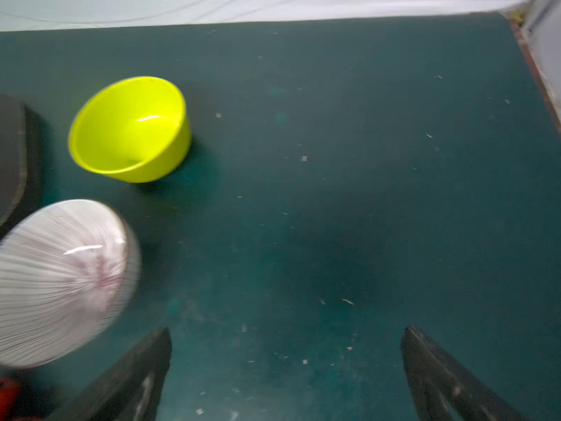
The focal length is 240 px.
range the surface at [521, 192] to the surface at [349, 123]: 0.18 metres
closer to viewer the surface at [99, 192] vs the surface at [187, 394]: the surface at [187, 394]
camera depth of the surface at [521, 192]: 0.23 metres
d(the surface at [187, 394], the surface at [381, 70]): 0.39 metres
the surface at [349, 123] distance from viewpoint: 0.28 metres
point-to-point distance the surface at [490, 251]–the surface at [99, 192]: 0.40 metres
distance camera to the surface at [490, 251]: 0.21 metres
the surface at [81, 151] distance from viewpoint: 0.23 metres
